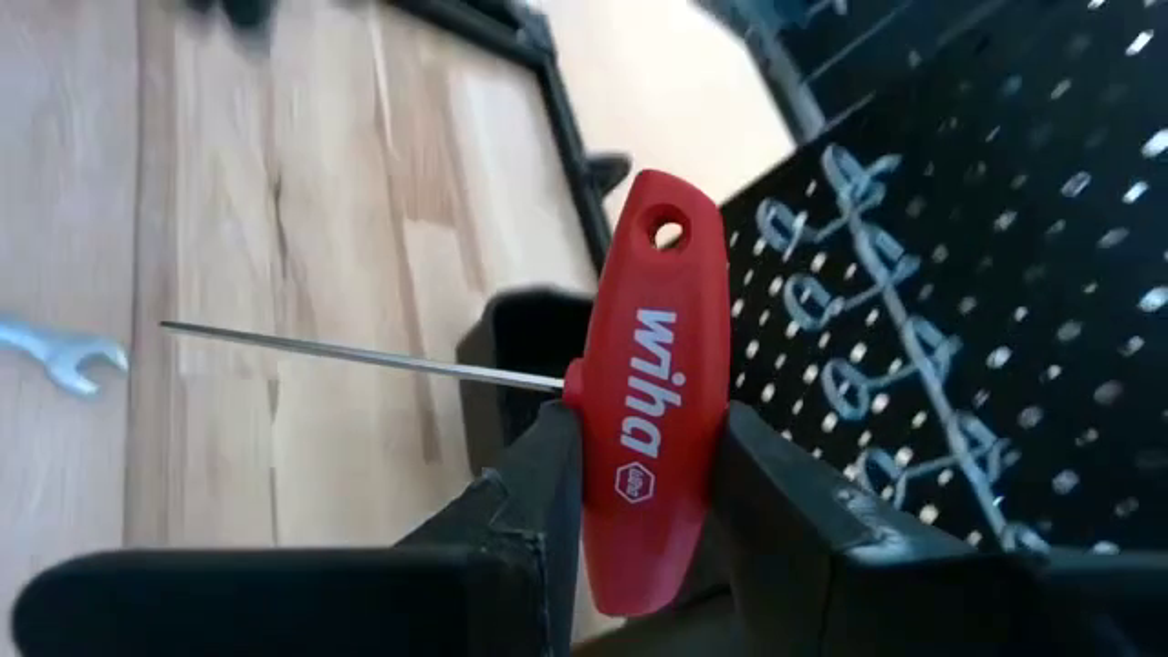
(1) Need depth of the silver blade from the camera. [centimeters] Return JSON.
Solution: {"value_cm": 30.0}
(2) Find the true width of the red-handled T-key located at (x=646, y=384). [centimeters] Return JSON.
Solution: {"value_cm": 2.7}
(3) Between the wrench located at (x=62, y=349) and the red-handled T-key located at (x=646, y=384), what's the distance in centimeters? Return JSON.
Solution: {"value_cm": 27.9}
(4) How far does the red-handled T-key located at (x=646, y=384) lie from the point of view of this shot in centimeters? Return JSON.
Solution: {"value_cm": 9.5}
